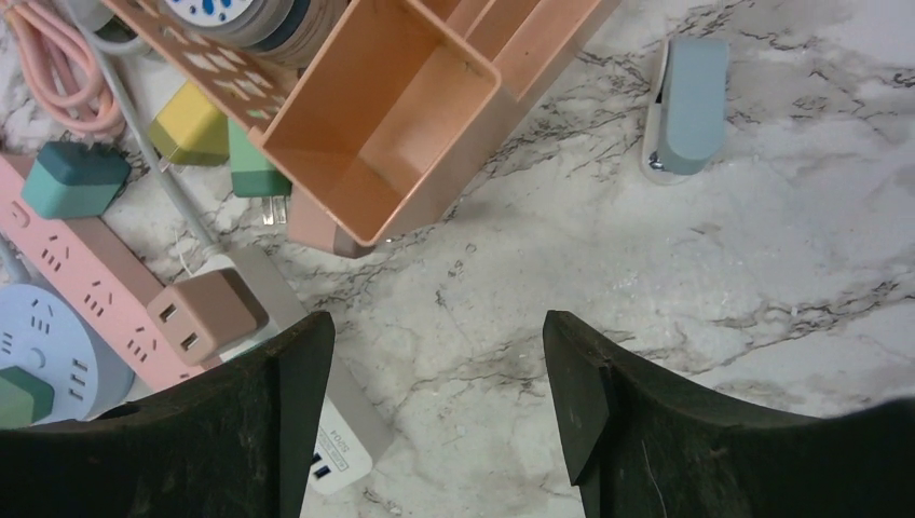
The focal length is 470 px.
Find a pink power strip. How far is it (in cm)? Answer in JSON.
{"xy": [93, 270], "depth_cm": 30.0}
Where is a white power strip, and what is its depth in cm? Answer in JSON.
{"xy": [354, 432], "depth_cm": 27.4}
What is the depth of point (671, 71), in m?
0.195
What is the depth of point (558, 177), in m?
0.250
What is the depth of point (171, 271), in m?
0.320
